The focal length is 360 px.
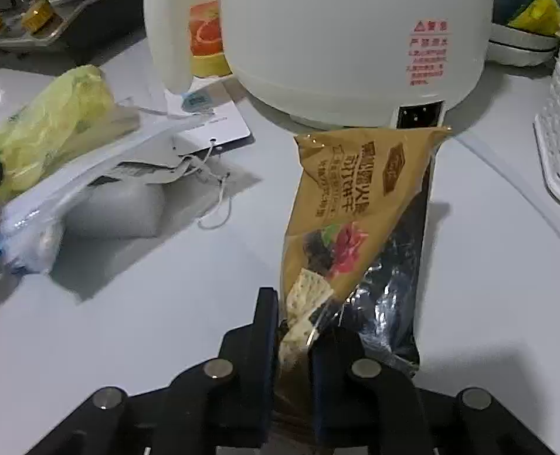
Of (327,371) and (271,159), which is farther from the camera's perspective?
(271,159)

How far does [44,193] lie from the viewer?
13.6 centimetres

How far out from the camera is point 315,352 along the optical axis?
0.09 meters

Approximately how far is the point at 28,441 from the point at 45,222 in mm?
104

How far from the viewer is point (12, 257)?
14.0 cm

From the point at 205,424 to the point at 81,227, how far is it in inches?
5.76

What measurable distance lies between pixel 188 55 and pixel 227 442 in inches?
8.36

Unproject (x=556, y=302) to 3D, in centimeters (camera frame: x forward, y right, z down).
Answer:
(13.4, 13.3, 3.9)

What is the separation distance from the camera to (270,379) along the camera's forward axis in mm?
81

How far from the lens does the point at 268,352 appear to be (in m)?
0.09

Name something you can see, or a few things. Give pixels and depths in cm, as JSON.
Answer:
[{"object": "white electric pot", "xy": [355, 5], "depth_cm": 13.8}, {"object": "gold cracker wrapper", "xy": [355, 216], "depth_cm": 11.4}]

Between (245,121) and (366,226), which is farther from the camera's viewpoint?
(245,121)

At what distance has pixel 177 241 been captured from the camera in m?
0.18

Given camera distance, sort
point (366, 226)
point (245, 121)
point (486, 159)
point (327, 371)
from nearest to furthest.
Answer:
point (327, 371), point (366, 226), point (486, 159), point (245, 121)

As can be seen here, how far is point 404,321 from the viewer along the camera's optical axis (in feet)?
0.41

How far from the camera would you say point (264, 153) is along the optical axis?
21.4cm

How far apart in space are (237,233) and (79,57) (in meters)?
0.34

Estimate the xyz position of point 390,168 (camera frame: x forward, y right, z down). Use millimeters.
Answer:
(117, 37, -20)
